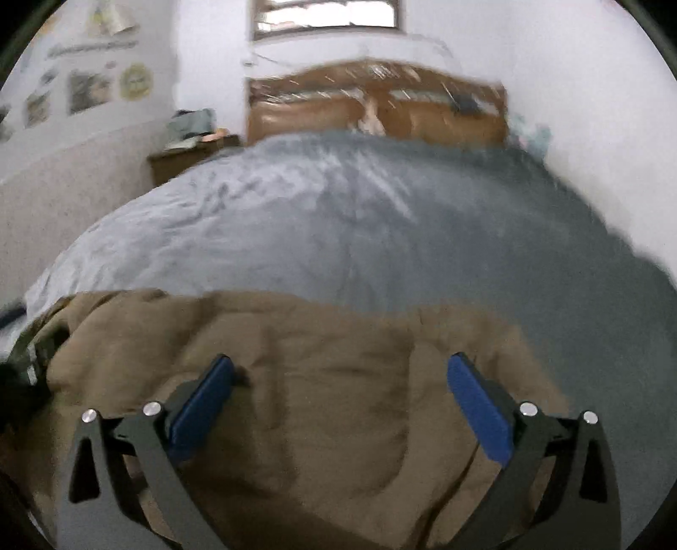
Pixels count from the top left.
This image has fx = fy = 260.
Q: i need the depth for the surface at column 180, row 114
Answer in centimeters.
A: 152.4 cm.
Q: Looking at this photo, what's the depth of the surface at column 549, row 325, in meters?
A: 0.281 m.
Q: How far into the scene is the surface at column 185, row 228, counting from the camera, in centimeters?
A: 53.3 cm.
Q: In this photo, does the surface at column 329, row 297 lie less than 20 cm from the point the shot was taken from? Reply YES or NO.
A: NO.
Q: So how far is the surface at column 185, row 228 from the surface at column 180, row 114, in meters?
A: 1.816 m.
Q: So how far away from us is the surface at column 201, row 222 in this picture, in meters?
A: 0.565 m.
